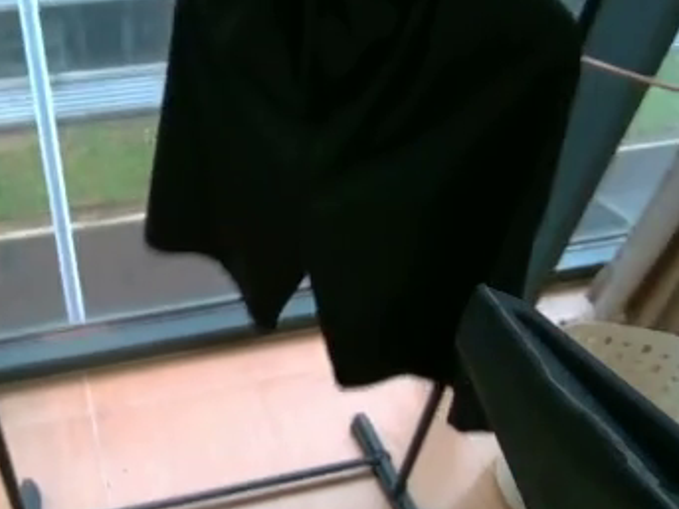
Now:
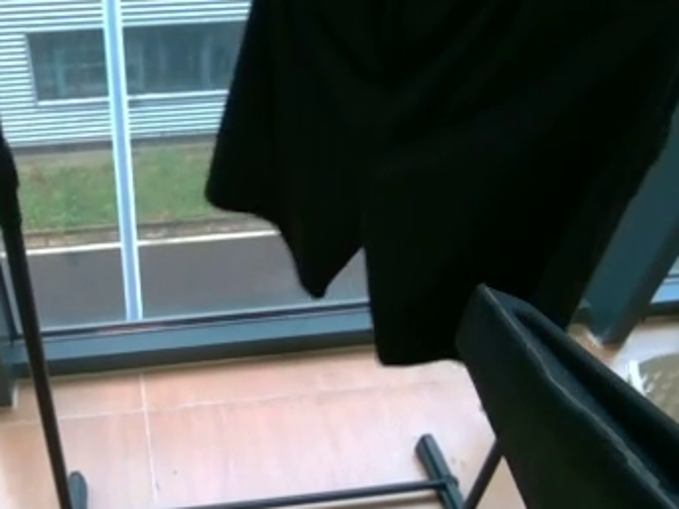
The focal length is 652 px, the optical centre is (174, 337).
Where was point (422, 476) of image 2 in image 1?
[358, 453]
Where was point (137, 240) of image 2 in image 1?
[71, 229]
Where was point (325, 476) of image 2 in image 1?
[268, 451]
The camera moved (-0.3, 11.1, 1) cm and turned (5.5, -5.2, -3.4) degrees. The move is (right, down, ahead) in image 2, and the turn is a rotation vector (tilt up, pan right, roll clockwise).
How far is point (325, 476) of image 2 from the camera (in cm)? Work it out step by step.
Same point in image 1: (268, 451)
Lens distortion: small
Without the rotation = (268, 451) rotated by (-5.5, 5.2, 3.4) degrees = (323, 527)
Disparity in y = 527 - 476 = 51 px
Pixels from centre = 527 - 337 = 190 px
Depth = (focal length * move down - pixels from centre * move ahead) / disparity = (652 * 11.1 - 190 * 1) / 51 = (7237.2 - 190) / 51 = 7047.2 / 51 = 138.2 cm
